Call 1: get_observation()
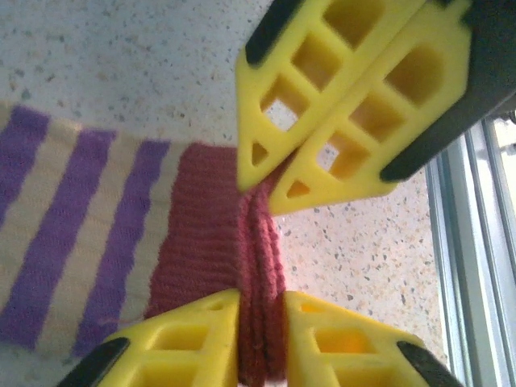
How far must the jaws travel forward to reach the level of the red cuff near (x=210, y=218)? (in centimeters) 2.5 cm
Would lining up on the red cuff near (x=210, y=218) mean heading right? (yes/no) No
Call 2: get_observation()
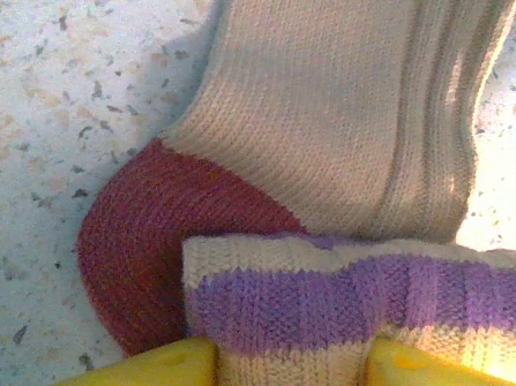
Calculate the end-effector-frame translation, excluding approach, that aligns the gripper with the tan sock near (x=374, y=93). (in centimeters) Right by 2.1 cm, up by 4.5 cm
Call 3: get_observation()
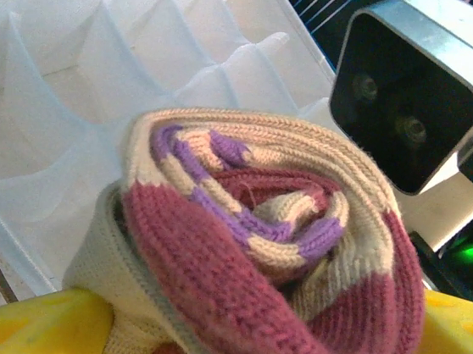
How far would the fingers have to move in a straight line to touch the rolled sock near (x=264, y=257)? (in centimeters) 4.1 cm
